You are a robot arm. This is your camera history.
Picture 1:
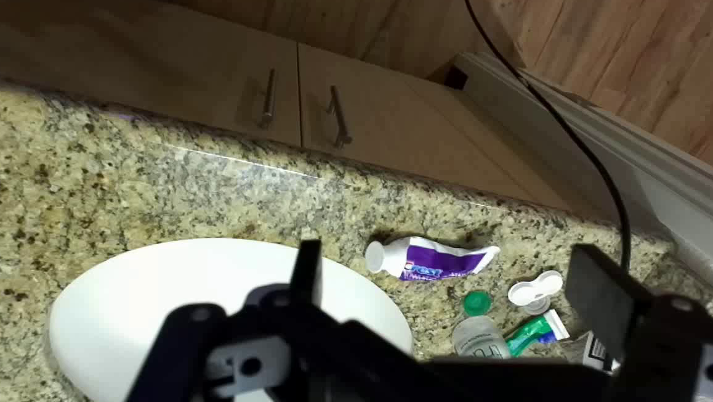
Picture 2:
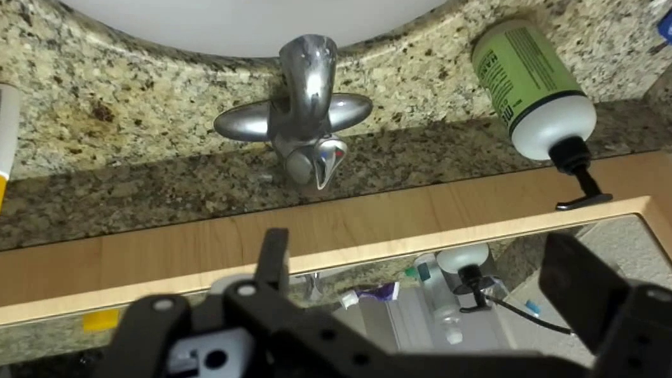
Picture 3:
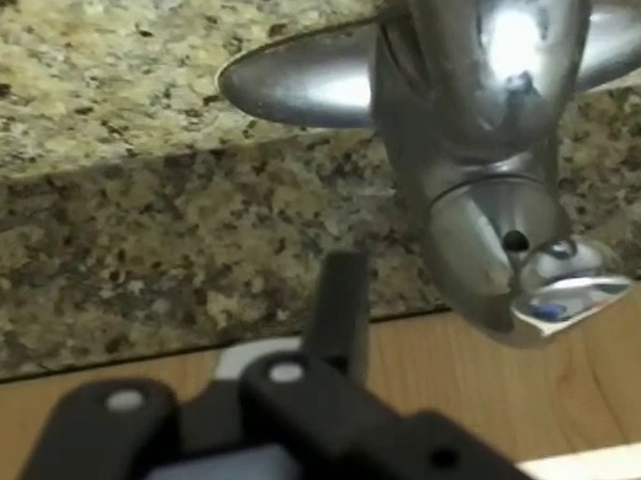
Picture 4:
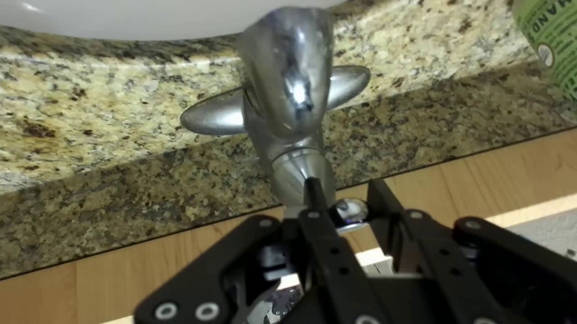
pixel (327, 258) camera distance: 9.4 cm
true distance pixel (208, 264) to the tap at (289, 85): 8.0 cm
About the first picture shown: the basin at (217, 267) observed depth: 46.4 cm
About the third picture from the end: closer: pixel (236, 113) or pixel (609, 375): pixel (609, 375)
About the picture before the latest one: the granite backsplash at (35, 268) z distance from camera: 35.7 cm
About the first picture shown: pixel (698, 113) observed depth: 141.3 cm
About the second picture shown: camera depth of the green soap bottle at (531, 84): 38.8 cm
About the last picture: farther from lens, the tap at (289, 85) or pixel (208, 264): the tap at (289, 85)
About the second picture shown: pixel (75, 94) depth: 39.8 cm
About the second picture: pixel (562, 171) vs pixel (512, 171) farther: pixel (512, 171)
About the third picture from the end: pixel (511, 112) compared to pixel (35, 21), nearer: pixel (35, 21)
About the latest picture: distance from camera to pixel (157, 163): 31.2 cm
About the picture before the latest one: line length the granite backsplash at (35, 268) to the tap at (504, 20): 24.0 cm
